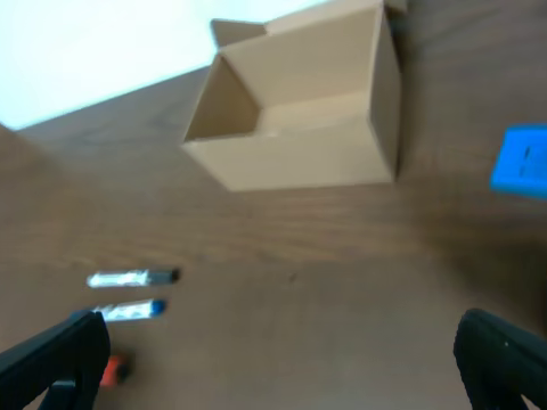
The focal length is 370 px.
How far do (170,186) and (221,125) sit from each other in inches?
5.18

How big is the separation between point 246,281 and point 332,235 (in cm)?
9.9

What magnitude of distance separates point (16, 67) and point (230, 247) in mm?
605

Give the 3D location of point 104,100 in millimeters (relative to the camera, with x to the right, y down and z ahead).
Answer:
(-331, -204, 723)

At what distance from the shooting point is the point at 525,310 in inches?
10.16

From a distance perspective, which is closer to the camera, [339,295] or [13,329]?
[339,295]

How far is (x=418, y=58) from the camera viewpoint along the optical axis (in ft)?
1.355

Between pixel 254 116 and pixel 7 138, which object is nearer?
pixel 254 116

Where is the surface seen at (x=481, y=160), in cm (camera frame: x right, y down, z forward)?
(18.5, -4.0, 32.4)

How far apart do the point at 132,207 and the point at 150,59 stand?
0.885 ft

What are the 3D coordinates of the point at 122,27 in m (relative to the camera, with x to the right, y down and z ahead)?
(-0.235, -0.277, 0.575)

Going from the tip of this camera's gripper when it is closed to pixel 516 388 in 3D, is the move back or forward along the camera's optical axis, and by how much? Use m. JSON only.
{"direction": "back", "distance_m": 0.025}

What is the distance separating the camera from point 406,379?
27.1cm

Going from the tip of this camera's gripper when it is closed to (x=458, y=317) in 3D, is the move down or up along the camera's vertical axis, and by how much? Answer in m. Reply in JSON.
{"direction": "down", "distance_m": 0.050}

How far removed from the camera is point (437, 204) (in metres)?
0.324

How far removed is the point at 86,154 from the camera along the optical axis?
2.142 ft

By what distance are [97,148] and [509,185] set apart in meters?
0.615

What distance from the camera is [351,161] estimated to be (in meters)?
0.333

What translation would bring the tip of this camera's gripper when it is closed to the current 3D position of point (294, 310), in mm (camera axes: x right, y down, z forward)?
(18, 62, 243)

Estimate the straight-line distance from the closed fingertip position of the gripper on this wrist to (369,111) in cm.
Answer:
22.8

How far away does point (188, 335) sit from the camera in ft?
1.234

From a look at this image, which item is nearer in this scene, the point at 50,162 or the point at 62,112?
the point at 50,162

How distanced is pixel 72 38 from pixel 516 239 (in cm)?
68.4

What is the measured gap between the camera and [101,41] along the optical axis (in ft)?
1.984

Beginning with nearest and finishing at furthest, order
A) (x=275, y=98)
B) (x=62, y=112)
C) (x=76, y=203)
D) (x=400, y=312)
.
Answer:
(x=400, y=312)
(x=275, y=98)
(x=76, y=203)
(x=62, y=112)

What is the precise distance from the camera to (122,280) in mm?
442

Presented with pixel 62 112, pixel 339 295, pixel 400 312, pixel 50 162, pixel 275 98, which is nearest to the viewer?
pixel 400 312
